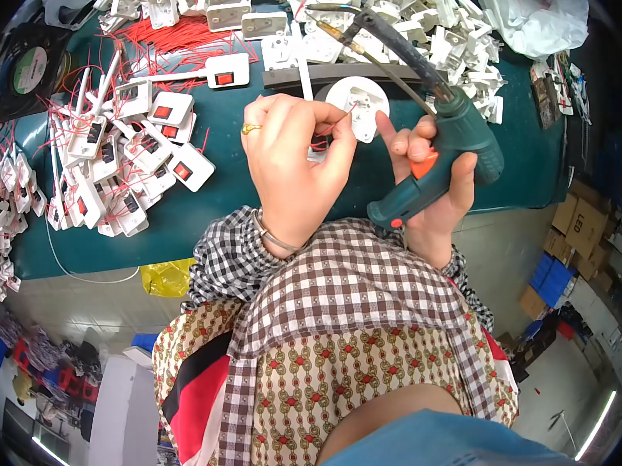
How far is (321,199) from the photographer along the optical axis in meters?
0.19

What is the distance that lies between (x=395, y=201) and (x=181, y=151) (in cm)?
22.7

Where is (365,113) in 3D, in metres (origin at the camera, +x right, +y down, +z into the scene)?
(0.053, -0.115, 0.205)

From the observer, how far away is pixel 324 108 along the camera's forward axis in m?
0.16

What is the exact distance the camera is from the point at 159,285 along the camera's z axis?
0.85 meters

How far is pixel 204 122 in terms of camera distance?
0.24m

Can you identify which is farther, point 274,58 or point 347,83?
point 274,58

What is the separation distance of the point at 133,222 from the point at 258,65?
9.28 inches

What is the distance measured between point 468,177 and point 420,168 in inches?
1.67

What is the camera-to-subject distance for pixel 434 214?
20.6 centimetres

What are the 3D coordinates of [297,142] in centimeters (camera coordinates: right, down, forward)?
(-0.9, -6.4, 15.8)

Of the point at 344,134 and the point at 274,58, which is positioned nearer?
the point at 344,134

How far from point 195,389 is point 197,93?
0.31 meters

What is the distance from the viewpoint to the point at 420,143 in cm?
16.2

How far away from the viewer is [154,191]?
21.9cm

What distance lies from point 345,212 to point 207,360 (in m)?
0.25

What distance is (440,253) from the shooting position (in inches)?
9.94

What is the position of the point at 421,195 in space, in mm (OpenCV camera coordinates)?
(99, -34, 196)

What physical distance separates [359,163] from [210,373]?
299 millimetres

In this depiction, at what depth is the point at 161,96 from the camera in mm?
191
